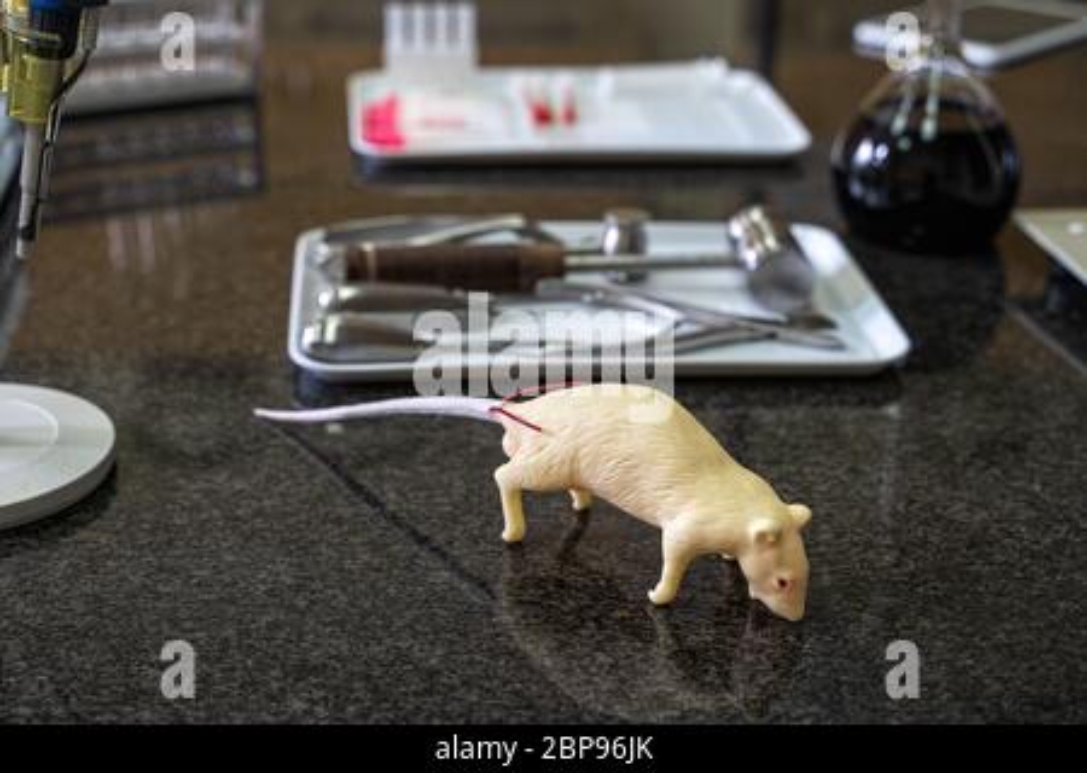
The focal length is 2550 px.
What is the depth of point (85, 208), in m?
1.429
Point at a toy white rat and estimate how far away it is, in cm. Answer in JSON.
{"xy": [634, 477], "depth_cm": 102.5}
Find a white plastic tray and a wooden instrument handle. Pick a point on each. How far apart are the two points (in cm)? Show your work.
White plastic tray: pixel (694, 288), depth ≈ 131.9 cm
Wooden instrument handle: pixel (457, 264), depth ≈ 126.9 cm
Gap in the image plane ≈ 12.1 cm
Depth gap = 131.9 - 126.9 = 5.0 cm
Total distance = sqrt(gap in the image plane^2 + depth gap^2) = sqrt(12.1^2 + 5.0^2) = 13.1 cm
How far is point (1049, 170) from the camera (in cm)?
156.9
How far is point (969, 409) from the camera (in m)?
1.204
